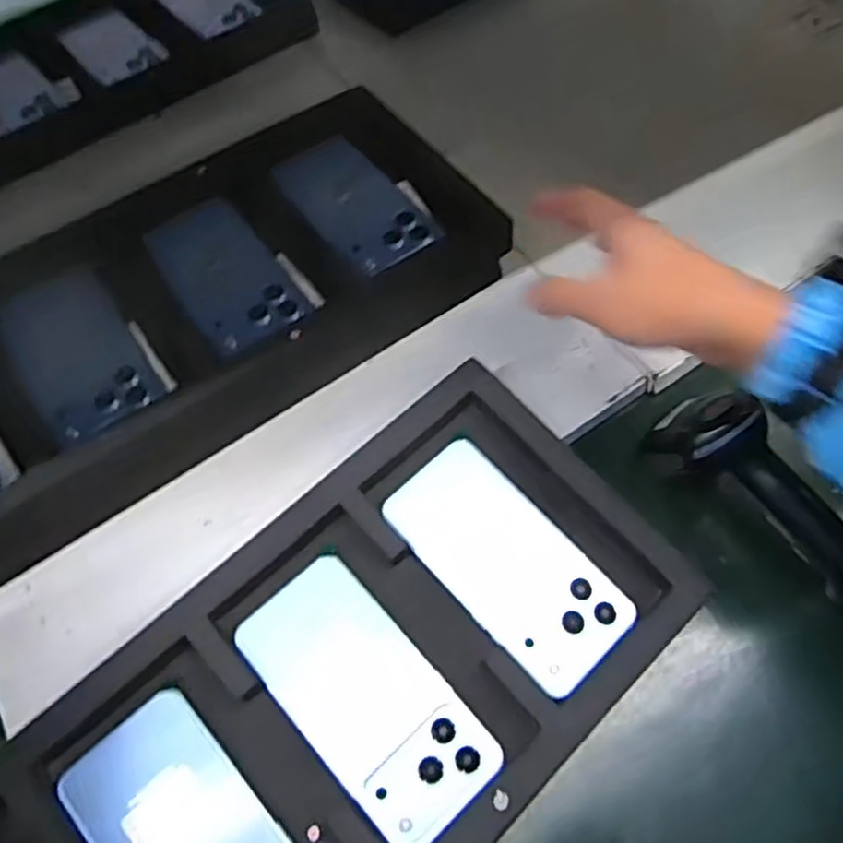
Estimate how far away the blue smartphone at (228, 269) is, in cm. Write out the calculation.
Opposite edges: (178, 214), (269, 339)
Actual span across the line of sight ≈ 11.3 cm
Span in the image = √((269 - 178)² + (339 - 214)²) = 155 px
Focal length ≈ 690 px
Distance from the camera = focal length × actual span / span in the image = 690 × 11.3 / 155 = 50.3 cm
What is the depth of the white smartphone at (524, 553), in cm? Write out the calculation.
Opposite edges: (414, 473), (600, 661)
Actual span across the line of sight ≈ 16.6 cm
Span in the image = √((600 - 414)² + (661 - 473)²) = 264 px
Distance from the camera = focal length × actual span / span in the image = 690 × 16.6 / 264 = 43.4 cm
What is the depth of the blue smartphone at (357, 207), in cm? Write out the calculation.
Opposite edges: (299, 154), (409, 257)
Actual span across the line of sight ≈ 11.9 cm
Span in the image = √((409 - 299)² + (257 - 154)²) = 151 px
Distance from the camera = focal length × actual span / span in the image = 690 × 11.9 / 151 = 54.4 cm
